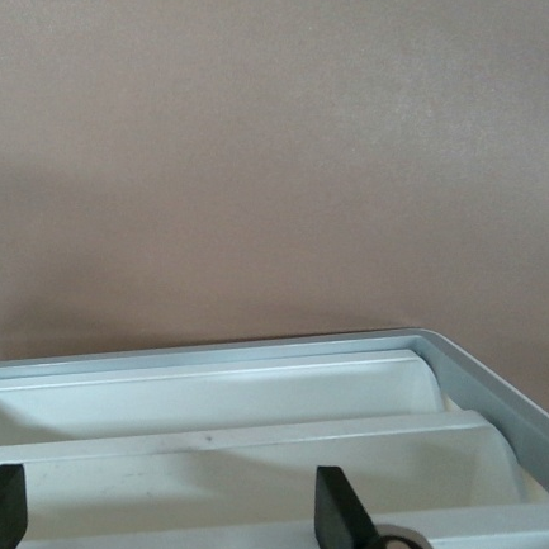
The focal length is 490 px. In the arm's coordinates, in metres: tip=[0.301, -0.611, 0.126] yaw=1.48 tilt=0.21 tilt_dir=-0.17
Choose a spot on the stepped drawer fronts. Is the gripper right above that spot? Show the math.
Stepped drawer fronts: pixel (198, 449)
Going straight down, the gripper lands at: (170, 494)
Offset right in the image ≈ 0.009 m
Offset up in the image ≈ -0.009 m (measured parallel to the ground, though from here the point appears above the landing spot)
Image right, in the arm's axes = (cos(yaw), sin(yaw)) = (cos(1.48), sin(1.48)) = (0.091, 0.996)
Image up, in the arm's axes = (-sin(yaw), cos(yaw)) = (-0.996, 0.091)
Move = offset right × image right + offset up × image up = 0.009 × (0.091, 0.996) + (-0.009) × (-0.996, 0.091) = (0.010, 0.008) m
Target = tip + move = (0.301, -0.611) + (0.010, 0.008) = (0.311, -0.603) m
Distance to move = √(0.010² + 0.008²) = 0.013 m
Lined up (within 0.02 m)? 0.013 < 0.02, so yes
